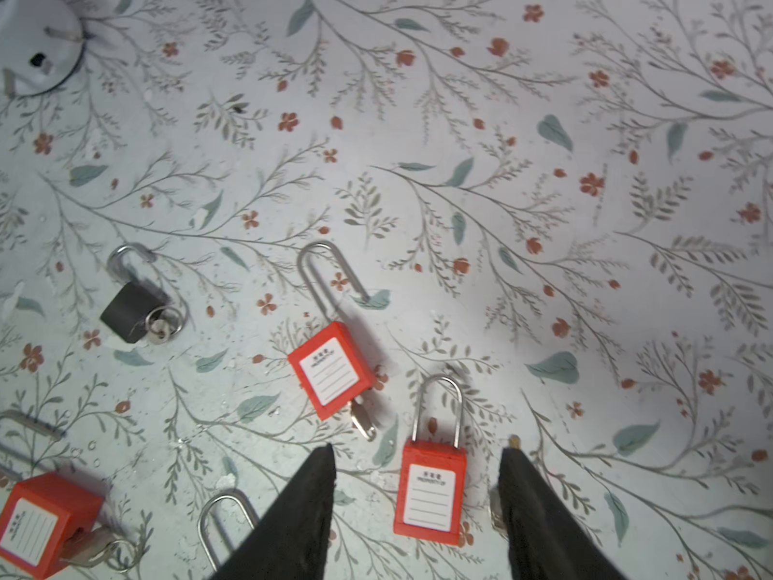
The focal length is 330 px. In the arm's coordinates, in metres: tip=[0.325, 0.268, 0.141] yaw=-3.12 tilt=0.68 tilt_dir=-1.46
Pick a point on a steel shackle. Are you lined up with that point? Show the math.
Steel shackle: pixel (436, 377)
Where the gripper would land if lowered straight down: (429, 403)
Offset right in the picture ≈ 0.004 m
Offset up in the picture ≈ 0.016 m
Picture right, in the arm's axes = (cos(yaw), sin(yaw)) = (cos(-3.12), sin(-3.12)) = (-1.000, -0.022)
Picture up, in the arm's axes = (-sin(yaw), cos(yaw)) = (0.022, -1.000)
Move = offset right * picture right + offset up * picture up = 0.004 * (-1.000, -0.022) + 0.016 * (0.022, -1.000) = (-0.004, -0.016) m
New position = tip + move = (0.325, 0.268) + (-0.004, -0.016) = (0.321, 0.252) m
Length of the move = sqrt((-0.004)^2 + (-0.016)^2) = 0.016 m
Lined up (within 0.02 m)? 0.016 < 0.02, so yes
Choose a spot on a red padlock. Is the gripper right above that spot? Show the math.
Red padlock: pixel (432, 478)
Where the gripper would land if lowered straight down: (429, 403)
Offset right in the picture ≈ 0.002 m
Offset up in the picture ≈ -0.037 m
Picture right, in the arm's axes = (cos(yaw), sin(yaw)) = (cos(-3.12), sin(-3.12)) = (-1.000, -0.022)
Picture up, in the arm's axes = (-sin(yaw), cos(yaw)) = (0.022, -1.000)
Move = offset right * picture right + offset up * picture up = 0.002 * (-1.000, -0.022) + (-0.037) * (0.022, -1.000) = (-0.003, 0.037) m
New position = tip + move = (0.325, 0.268) + (-0.003, 0.037) = (0.322, 0.305) m
Length of the move = sqrt((-0.003)^2 + 0.037^2) = 0.037 m
Lined up (within 0.02 m)? 0.037 >= 0.02, so no
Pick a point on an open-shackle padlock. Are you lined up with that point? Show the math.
Open-shackle padlock: pixel (139, 312)
Where the gripper would land if lowered straight down: (429, 403)
Offset right in the picture ≈ -0.201 m
Offset up in the picture ≈ 0.058 m
Picture right, in the arm's axes = (cos(yaw), sin(yaw)) = (cos(-3.12), sin(-3.12)) = (-1.000, -0.022)
Picture up, in the arm's axes = (-sin(yaw), cos(yaw)) = (0.022, -1.000)
Move = offset right * picture right + offset up * picture up = -0.201 * (-1.000, -0.022) + 0.058 * (0.022, -1.000) = (0.202, -0.054) m
New position = tip + move = (0.325, 0.268) + (0.202, -0.054) = (0.527, 0.214) m
Length of the move = sqrt(0.202^2 + (-0.054)^2) = 0.209 m
Lined up (within 0.02 m)? 0.209 >= 0.02, so no
